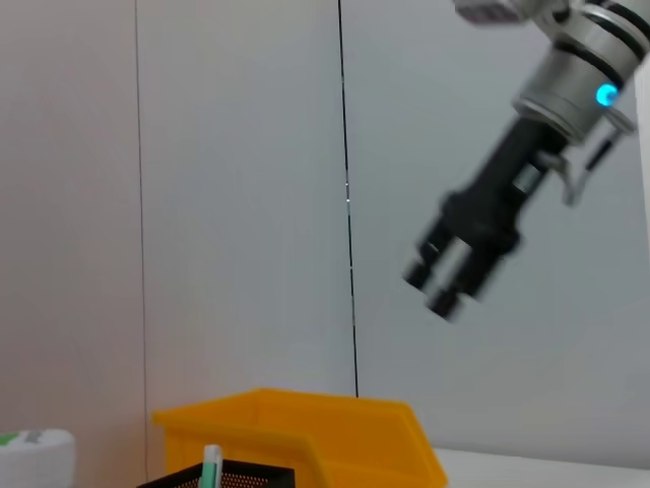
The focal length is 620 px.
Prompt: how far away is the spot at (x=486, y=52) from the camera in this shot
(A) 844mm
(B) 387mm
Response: (A) 844mm

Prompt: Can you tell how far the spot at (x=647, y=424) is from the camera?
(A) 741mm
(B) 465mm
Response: (A) 741mm

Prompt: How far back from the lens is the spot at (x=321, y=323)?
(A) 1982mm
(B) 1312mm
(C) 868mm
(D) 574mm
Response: (C) 868mm

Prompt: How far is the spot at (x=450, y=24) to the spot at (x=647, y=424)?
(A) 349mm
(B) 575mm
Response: (B) 575mm

